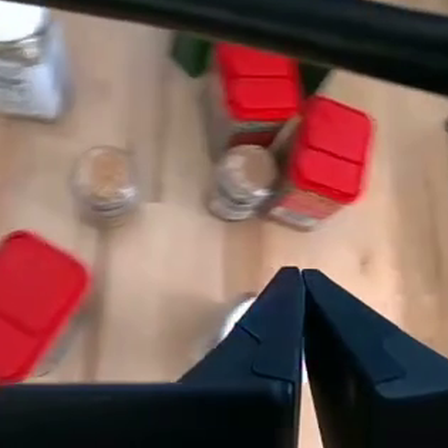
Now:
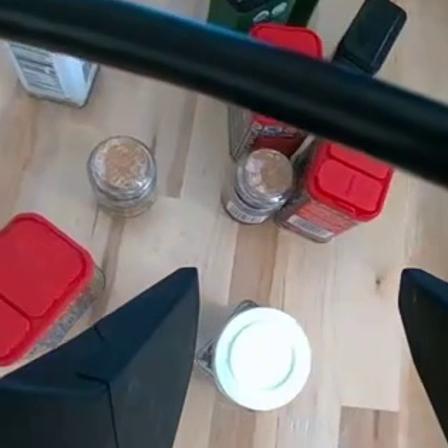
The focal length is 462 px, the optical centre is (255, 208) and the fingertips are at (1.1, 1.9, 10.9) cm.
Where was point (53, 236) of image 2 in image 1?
[48, 251]
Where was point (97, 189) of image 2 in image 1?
[81, 202]
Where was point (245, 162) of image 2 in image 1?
[225, 161]
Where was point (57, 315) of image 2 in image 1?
[59, 329]
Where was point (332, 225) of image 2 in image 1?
[316, 212]
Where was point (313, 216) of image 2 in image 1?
[298, 205]
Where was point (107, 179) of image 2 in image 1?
[92, 190]
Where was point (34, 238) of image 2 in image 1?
[29, 254]
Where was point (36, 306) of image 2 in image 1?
[39, 322]
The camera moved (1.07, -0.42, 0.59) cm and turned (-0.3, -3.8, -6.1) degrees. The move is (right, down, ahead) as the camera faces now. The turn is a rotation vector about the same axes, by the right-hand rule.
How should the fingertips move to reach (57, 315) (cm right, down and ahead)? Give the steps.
Match in image 1: (59, 329)
Lens distortion: small
Corrected for the turn = (59, 329) rotated by (0.3, 3.8, 6.1) degrees = (83, 304)
Disparity in x = 83 - 57 = 26 px
Pixels from centre = 83 - 255 = -172 px
Depth = (focal length * move right - pixels from centre * move ahead) / disparity = (462 * 1.07 - (-172) * 0.59) / 26 = (494.34 - (-101.48)) / 26 = 595.82 / 26 = 22.9 cm
Right of the camera = (x - centre x) * depth / focal length = (57 - 255) * 22.9 / 462 = -9.8 cm
Down from the camera = (y - centre y) * depth / focal length = (315 - 208) * 22.9 / 462 = 5.3 cm
Offset = (right, down, depth) - fingertips = (-9.8, 5.3, 22.9) - (1.1, 1.9, 10.9) = (-10.9, 3.4, 12.0) cm
Would the fingertips close on that exact spot? no
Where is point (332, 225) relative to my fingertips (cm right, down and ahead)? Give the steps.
Match in image 1: (316, 212)
Lens distortion: small
Corrected for the turn = (316, 212) rotated by (0.3, 3.8, 6.1) degrees = (347, 218)
Disparity in x = 347 - 332 = 15 px
Pixels from centre = 347 - 255 = 92 px
Depth = (focal length * move right - pixels from centre * move ahead) / disparity = (462 * 1.07 - 92 * 0.59) / 15 = (494.34 - 54.28) / 15 = 440.06 / 15 = 29.3 cm
Right of the camera = (x - centre x) * depth / focal length = (332 - 255) * 29.3 / 462 = 4.9 cm
Down from the camera = (y - centre y) * depth / focal length = (225 - 208) * 29.3 / 462 = 1.1 cm
Offset = (right, down, depth) - fingertips = (4.9, 1.1, 29.3) - (1.1, 1.9, 10.9) = (3.8, -0.8, 18.4) cm
Would the fingertips close on that exact spot? no
